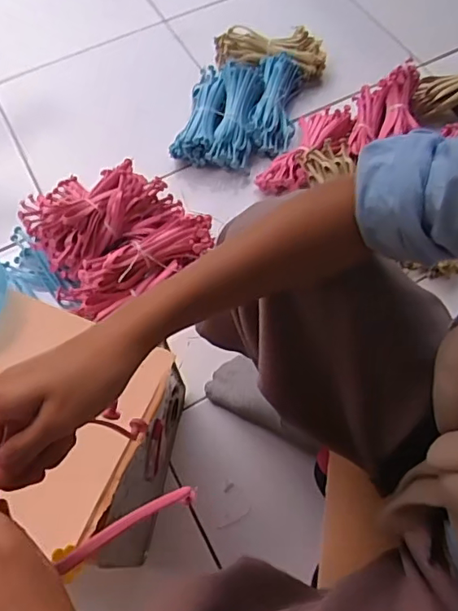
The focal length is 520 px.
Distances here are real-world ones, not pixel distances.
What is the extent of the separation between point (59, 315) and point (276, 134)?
1.756 feet

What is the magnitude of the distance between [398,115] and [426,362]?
1.828ft

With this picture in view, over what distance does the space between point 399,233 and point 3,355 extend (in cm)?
40.8

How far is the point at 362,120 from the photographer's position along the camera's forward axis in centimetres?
88.7

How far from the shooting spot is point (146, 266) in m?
0.775

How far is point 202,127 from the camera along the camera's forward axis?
88.7cm

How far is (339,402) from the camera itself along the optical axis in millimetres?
464

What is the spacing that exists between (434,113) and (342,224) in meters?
0.672

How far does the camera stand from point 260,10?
45.61 inches

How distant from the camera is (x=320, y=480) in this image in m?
0.638

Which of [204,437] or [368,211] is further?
[204,437]

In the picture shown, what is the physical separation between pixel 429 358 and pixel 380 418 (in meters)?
0.071

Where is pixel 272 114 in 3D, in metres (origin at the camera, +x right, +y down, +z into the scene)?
(0.076, -0.331, 0.900)

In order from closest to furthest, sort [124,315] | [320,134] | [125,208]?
[124,315], [125,208], [320,134]

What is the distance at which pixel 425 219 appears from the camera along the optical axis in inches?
12.84

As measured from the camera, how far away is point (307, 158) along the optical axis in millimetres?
838

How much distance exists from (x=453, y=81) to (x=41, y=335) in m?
0.796

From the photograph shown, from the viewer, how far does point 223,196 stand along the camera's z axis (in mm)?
949

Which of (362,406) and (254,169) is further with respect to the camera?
(254,169)

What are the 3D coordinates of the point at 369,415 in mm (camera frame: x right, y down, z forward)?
(127, 99, 466)

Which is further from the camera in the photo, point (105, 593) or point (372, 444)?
point (105, 593)

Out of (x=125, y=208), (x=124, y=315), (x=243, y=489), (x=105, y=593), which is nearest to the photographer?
(x=124, y=315)

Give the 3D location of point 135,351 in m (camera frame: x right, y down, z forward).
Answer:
(-0.055, 0.027, 0.307)
